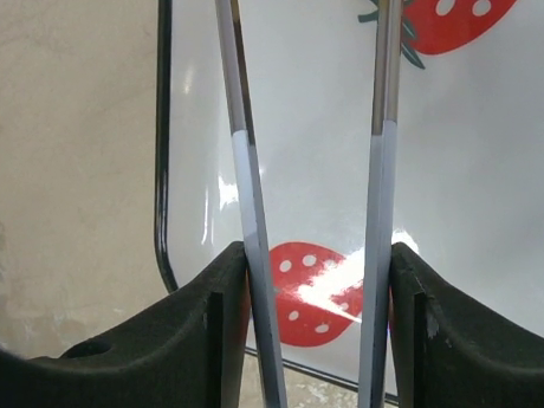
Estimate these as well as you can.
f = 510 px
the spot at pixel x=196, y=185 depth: 23.5 cm
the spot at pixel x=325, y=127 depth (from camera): 20.2 cm
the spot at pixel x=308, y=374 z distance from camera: 21.4 cm
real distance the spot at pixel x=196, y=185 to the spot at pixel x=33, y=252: 13.7 cm
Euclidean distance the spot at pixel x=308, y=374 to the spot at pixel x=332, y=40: 13.6 cm
